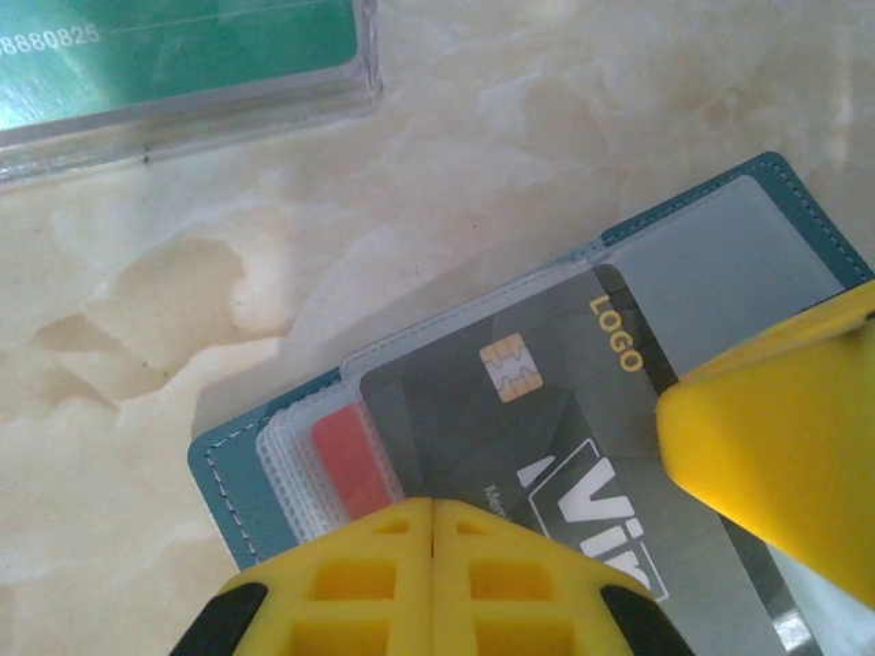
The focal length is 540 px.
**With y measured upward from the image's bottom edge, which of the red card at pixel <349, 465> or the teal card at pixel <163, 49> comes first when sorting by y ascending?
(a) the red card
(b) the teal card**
a

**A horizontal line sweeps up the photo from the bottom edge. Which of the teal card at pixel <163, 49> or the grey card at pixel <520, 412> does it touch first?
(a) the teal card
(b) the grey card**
b

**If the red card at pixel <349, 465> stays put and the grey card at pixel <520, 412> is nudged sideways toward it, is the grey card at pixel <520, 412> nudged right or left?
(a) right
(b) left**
b

